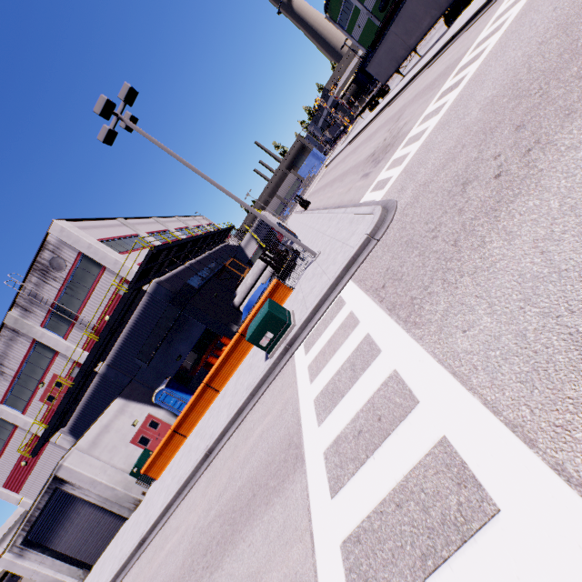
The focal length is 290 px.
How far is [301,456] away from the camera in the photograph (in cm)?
535

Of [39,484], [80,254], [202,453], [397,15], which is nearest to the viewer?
[202,453]

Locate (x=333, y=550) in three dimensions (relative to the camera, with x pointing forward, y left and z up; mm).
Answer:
(3527, -513, -3147)

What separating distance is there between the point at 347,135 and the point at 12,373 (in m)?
59.8

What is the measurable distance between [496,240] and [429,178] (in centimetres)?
426

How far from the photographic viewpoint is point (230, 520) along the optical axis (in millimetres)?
6316

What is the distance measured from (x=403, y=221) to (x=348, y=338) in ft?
11.5

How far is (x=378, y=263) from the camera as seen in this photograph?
7410 mm

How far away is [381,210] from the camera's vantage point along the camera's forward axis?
351 inches

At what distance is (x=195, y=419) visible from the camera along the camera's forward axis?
15211 mm

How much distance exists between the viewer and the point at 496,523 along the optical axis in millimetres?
2320

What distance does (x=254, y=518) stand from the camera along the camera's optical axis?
552 cm

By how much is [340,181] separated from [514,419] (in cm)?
2454

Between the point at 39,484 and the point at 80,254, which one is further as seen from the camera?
the point at 39,484

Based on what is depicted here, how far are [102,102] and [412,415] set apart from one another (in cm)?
1358

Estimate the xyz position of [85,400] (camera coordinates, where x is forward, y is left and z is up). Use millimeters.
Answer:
(23734, 16799, -8937)

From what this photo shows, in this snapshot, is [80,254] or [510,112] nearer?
[510,112]

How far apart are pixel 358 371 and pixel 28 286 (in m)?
25.5

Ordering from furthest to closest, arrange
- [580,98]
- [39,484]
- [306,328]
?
[39,484] > [306,328] > [580,98]

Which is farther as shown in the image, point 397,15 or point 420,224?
point 397,15

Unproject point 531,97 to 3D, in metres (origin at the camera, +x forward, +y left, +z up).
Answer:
(5.60, -4.63, 3.72)

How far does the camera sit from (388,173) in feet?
39.0

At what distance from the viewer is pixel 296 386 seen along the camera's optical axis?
24.2 feet
